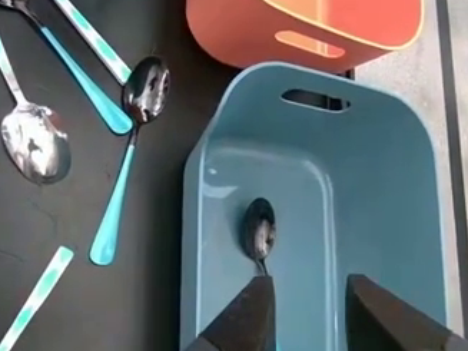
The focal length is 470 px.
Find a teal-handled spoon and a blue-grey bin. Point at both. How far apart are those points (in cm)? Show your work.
Teal-handled spoon: pixel (145, 89), depth ≈ 36.7 cm
Blue-grey bin: pixel (337, 162), depth ≈ 44.1 cm
Gap across the image ≈ 16.9 cm
Depth gap = 44.1 − 36.7 = 7.4 cm
Straight-line distance = √(gap across the image² + depth gap²) = √(16.9² + 7.4²) = 18.4 cm
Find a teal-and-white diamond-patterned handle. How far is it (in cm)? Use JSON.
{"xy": [116, 66], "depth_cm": 37.4}
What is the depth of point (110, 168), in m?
0.363
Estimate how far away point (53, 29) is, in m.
0.358
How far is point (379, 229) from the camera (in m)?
0.410
